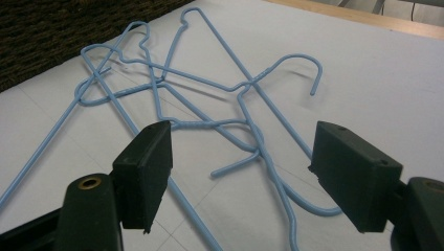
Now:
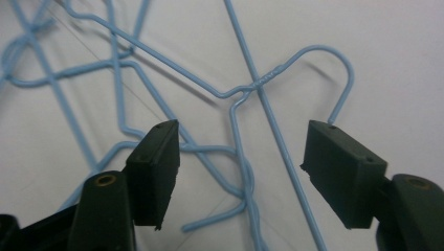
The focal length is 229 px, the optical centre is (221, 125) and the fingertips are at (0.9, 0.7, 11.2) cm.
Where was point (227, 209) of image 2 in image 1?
[246, 157]
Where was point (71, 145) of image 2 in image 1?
[122, 135]
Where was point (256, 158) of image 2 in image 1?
[262, 127]
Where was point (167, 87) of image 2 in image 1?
[190, 95]
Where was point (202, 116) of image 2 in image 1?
[217, 106]
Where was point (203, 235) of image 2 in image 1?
[229, 181]
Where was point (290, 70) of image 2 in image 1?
[276, 74]
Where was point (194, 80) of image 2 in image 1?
[208, 83]
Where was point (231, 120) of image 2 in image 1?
[239, 103]
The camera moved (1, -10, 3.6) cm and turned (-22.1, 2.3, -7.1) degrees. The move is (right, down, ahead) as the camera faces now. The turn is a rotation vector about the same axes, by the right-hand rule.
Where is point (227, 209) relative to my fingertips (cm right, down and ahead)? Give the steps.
In image 1: (246, 157)
Lens distortion: small
With the camera's turn undone = (246, 157) rotated by (22.1, -2.3, 7.1) degrees = (238, 70)
Disparity in y = 70 - 209 = -139 px
Pixels from centre = 70 - 125 = -55 px
Depth = (focal length × move down - pixels from centre × move ahead) / disparity = (229 × (-10) - (-55) × 3.6) / (-139) = (-2290 - (-198)) / (-139) = -2092 / (-139) = 15.1 cm
Right of the camera = (x - centre x) × depth / focal length = (227 - 221) × 15.1 / 229 = 0.4 cm
Down from the camera = (y - centre y) × depth / focal length = (209 - 125) × 15.1 / 229 = 5.5 cm
From the fingertips = (right, down, depth) - fingertips = (0.4, 5.5, 15.1) - (0.9, 0.7, 11.2) = (-0.5, 4.8, 3.9) cm
Would the fingertips close on that exact spot? no
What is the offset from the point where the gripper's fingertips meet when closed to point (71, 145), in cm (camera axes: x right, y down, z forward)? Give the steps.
In image 1: (122, 135)
Lens distortion: small
With the camera's turn undone = (122, 135) rotated by (22.1, -2.3, 7.1) degrees = (108, 28)
Disparity in y = 28 - 145 = -117 px
Pixels from centre = 28 - 125 = -97 px
Depth = (focal length × move down - pixels from centre × move ahead) / disparity = (229 × (-10) - (-97) × 3.6) / (-117) = (-2290 - (-349.2)) / (-117) = -1940.8 / (-117) = 16.6 cm
Right of the camera = (x - centre x) × depth / focal length = (71 - 221) × 16.6 / 229 = -10.9 cm
Down from the camera = (y - centre y) × depth / focal length = (145 - 125) × 16.6 / 229 = 1.4 cm
From the fingertips = (right, down, depth) - fingertips = (-10.9, 1.4, 16.6) - (0.9, 0.7, 11.2) = (-11.8, 0.7, 5.4) cm
Would the fingertips close on that exact spot? no
